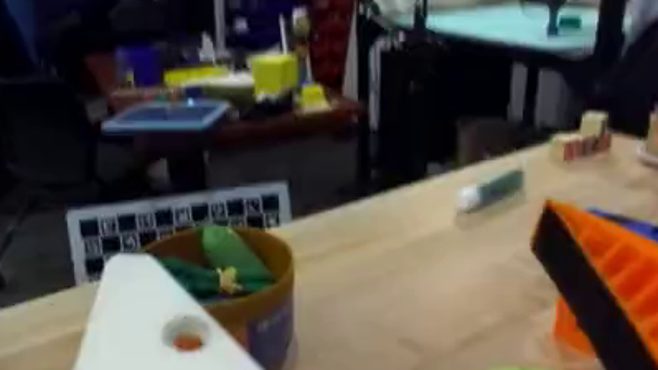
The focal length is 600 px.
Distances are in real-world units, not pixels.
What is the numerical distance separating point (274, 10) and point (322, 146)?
1036mm

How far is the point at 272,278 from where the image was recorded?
1.715ft

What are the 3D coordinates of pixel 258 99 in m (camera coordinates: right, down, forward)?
(-0.200, -0.238, 1.672)

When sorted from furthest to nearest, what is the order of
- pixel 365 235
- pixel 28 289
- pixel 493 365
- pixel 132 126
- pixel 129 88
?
pixel 28 289 → pixel 129 88 → pixel 132 126 → pixel 365 235 → pixel 493 365

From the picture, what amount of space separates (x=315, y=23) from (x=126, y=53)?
2.348m

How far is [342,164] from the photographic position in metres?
3.585

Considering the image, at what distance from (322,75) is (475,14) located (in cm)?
177.6

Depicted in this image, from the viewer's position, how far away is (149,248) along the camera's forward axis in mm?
524

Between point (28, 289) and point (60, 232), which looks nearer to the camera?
point (28, 289)

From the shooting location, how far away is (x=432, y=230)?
769 millimetres

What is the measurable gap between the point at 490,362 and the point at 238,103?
1.359 meters

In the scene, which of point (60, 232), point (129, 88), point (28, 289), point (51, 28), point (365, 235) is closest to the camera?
point (365, 235)

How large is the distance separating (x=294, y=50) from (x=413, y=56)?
45.0 cm

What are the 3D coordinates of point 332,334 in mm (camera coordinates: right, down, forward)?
(2, 140, 568)

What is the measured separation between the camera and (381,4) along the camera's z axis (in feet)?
9.399

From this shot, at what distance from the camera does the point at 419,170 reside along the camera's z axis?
2642 mm

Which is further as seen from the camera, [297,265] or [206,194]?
[206,194]

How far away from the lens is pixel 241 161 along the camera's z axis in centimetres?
368.7

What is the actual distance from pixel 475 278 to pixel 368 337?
0.160 metres

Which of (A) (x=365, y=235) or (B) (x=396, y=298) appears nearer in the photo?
(B) (x=396, y=298)

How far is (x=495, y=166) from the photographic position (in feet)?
3.223

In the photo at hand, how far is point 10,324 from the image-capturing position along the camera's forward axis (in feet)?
1.904

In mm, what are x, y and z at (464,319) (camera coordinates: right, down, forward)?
(127, 128, 592)
